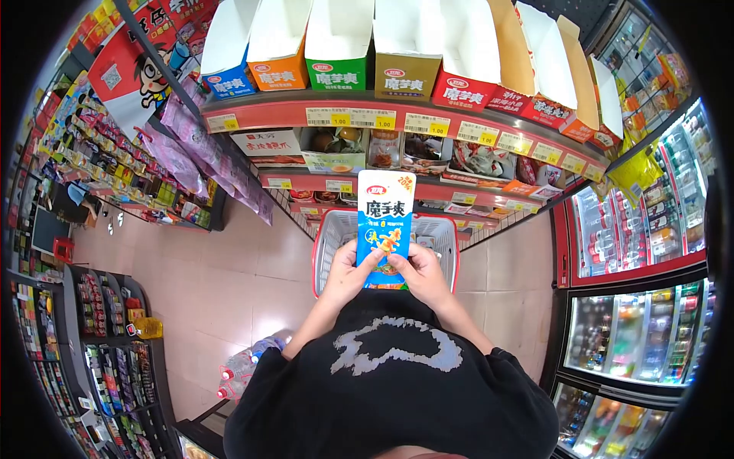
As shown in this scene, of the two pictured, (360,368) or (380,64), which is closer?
(380,64)

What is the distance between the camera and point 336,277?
0.306m

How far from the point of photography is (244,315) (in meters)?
1.346

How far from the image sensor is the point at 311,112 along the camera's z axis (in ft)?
0.937

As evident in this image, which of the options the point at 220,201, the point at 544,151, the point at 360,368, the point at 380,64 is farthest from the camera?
the point at 220,201

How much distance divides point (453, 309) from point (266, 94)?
412mm

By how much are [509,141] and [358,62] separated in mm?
237

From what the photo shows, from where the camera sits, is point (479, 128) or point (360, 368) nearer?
point (360, 368)

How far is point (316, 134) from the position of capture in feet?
1.579

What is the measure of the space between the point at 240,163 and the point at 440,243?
69.9 centimetres

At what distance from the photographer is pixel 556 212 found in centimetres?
142.3

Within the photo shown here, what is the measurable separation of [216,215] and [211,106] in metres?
1.383

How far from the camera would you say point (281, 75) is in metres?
0.243

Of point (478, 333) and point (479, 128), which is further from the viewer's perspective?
point (478, 333)

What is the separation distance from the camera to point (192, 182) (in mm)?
301

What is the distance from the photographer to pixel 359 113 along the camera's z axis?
0.284 metres

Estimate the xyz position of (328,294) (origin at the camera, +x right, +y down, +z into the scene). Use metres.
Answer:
(-0.048, 0.091, 0.311)

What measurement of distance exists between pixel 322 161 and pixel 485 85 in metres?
0.334

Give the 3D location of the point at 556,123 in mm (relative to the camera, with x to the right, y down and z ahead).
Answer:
(308, -167, 253)

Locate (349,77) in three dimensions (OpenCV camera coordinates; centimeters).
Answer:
(-1.7, -18.0, 24.0)

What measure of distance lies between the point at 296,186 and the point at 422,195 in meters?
0.390

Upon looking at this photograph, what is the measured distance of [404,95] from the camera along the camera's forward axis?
256 mm

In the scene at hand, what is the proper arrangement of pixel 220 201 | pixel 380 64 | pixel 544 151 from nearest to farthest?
1. pixel 380 64
2. pixel 544 151
3. pixel 220 201
